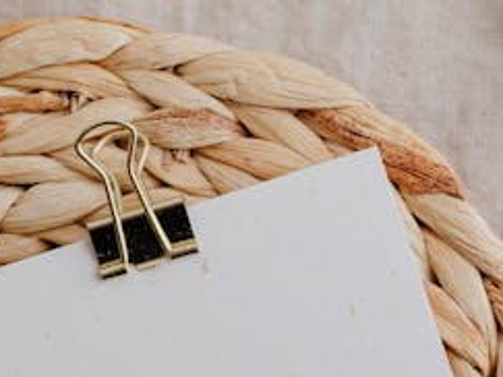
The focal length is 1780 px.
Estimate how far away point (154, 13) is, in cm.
40.5
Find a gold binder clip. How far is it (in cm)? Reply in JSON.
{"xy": [139, 224], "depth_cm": 35.9}
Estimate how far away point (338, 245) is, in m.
0.364
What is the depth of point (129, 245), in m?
0.358
